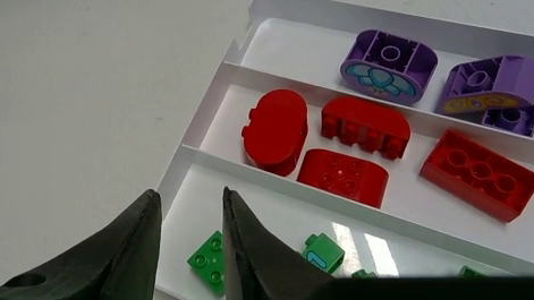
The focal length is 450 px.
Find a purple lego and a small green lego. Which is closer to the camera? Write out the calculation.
Purple lego: pixel (389, 66), depth: about 32.4 cm
Small green lego: pixel (324, 253), depth: about 28.3 cm
Comparison: 28.3 < 32.4
Answer: small green lego
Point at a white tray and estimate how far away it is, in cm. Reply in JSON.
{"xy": [425, 232], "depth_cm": 28.7}
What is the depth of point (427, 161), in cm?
30.3
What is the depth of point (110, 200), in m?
0.37
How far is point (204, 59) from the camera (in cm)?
41.4
